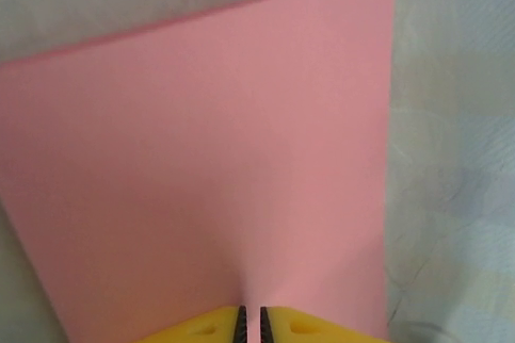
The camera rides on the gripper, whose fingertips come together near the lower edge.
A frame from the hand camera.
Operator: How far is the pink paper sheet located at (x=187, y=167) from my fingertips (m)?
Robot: 0.04 metres
